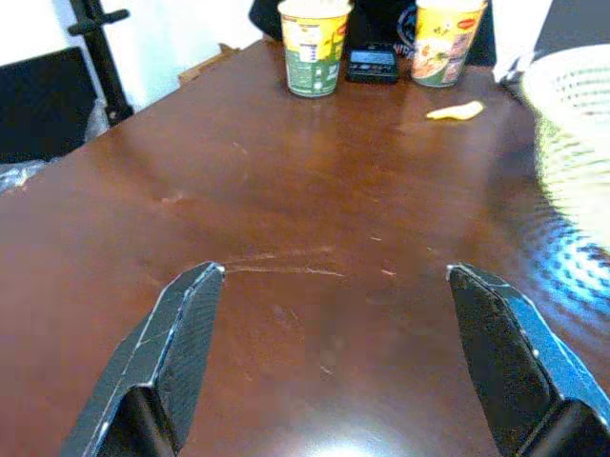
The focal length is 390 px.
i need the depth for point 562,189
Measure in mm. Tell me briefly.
By my estimate, point 562,189 is 309 millimetres from the camera.
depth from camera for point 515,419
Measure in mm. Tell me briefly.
The camera is separated from point 515,419 by 74 millimetres.
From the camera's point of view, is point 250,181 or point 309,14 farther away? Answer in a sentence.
In this photo, of point 309,14 and point 250,181, the more distant one is point 309,14.
